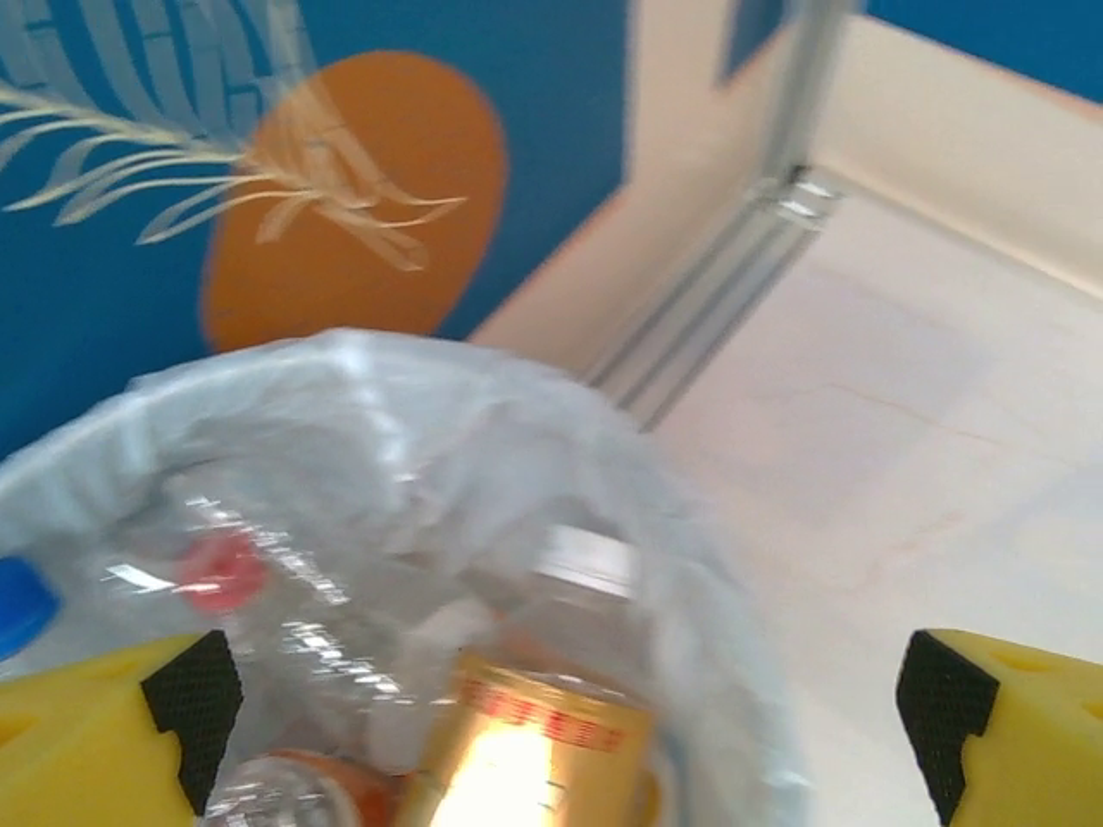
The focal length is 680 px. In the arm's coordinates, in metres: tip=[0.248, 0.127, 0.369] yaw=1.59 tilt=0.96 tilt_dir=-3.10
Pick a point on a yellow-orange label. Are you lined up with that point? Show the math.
Yellow-orange label: pixel (538, 733)
Spot straight below the gripper: (576, 726)
Offset right in the picture: about -0.010 m
Offset up in the picture: about -0.002 m
Picture right, in the arm's axes = (cos(yaw), sin(yaw)) = (cos(1.59), sin(1.59)) = (-0.019, 1.000)
Picture up, in the arm's axes = (-sin(yaw), cos(yaw)) = (-1.000, -0.019)
Move = offset right * picture right + offset up * picture up = -0.010 * (-0.019, 1.000) + (-0.002) * (-1.000, -0.019) = (0.002, -0.010) m
New position = tip + move = (0.248, 0.127) + (0.002, -0.010) = (0.250, 0.117) m
Length of the move = sqrt(0.002^2 + (-0.010)^2) = 0.010 m
Lined up (within 0.02 m)? 0.010 < 0.02, so yes
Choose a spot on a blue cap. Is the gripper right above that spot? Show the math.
Blue cap: pixel (14, 607)
Spot straight below the gripper: (576, 726)
Offset right in the picture: about -0.159 m
Offset up in the picture: about 0.030 m
Picture right, in the arm's axes = (cos(yaw), sin(yaw)) = (cos(1.59), sin(1.59)) = (-0.019, 1.000)
Picture up, in the arm's axes = (-sin(yaw), cos(yaw)) = (-1.000, -0.019)
Move = offset right * picture right + offset up * picture up = -0.159 * (-0.019, 1.000) + 0.030 * (-1.000, -0.019) = (-0.027, -0.160) m
New position = tip + move = (0.248, 0.127) + (-0.027, -0.160) = (0.221, -0.033) m
Length of the move = sqrt((-0.027)^2 + (-0.160)^2) = 0.162 m
Lined up (within 0.02 m)? 0.162 >= 0.02, so no
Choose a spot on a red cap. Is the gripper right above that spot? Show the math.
Red cap: pixel (221, 571)
Spot straight below the gripper: (576, 726)
Offset right in the picture: about -0.133 m
Offset up in the picture: about 0.058 m
Picture right, in the arm's axes = (cos(yaw), sin(yaw)) = (cos(1.59), sin(1.59)) = (-0.019, 1.000)
Picture up, in the arm's axes = (-sin(yaw), cos(yaw)) = (-1.000, -0.019)
Move = offset right * picture right + offset up * picture up = -0.133 * (-0.019, 1.000) + 0.058 * (-1.000, -0.019) = (-0.055, -0.134) m
New position = tip + move = (0.248, 0.127) + (-0.055, -0.134) = (0.193, -0.007) m
Length of the move = sqrt((-0.055)^2 + (-0.134)^2) = 0.145 m
Lined up (within 0.02 m)? 0.145 >= 0.02, so no
